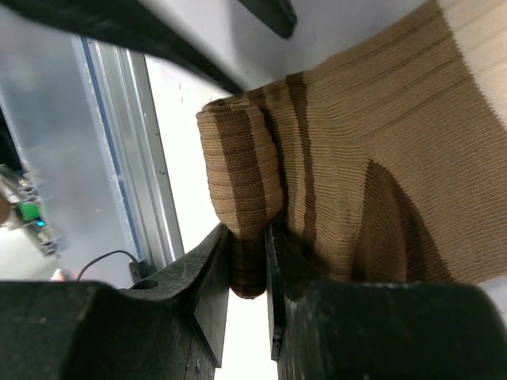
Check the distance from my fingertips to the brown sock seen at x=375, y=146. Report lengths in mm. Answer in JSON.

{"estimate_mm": 74}

